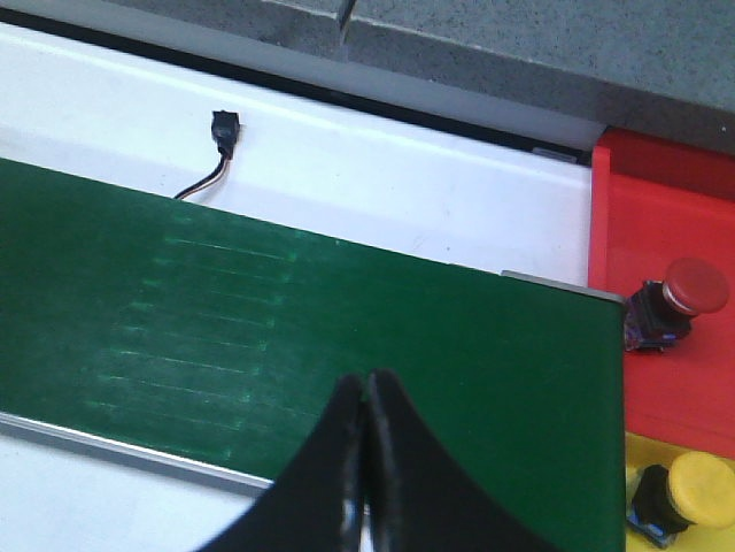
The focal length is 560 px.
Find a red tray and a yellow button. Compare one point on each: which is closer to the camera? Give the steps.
Red tray: pixel (654, 194), depth ≈ 47.8 cm
Yellow button: pixel (702, 485), depth ≈ 28.8 cm
Comparison: 28.8 < 47.8
Closer to the camera: yellow button
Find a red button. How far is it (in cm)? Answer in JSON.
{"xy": [695, 286], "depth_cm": 34.4}
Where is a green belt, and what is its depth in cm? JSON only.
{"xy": [345, 311], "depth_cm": 32.7}
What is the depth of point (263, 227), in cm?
34.9
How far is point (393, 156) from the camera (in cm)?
47.7
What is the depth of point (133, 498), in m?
0.331
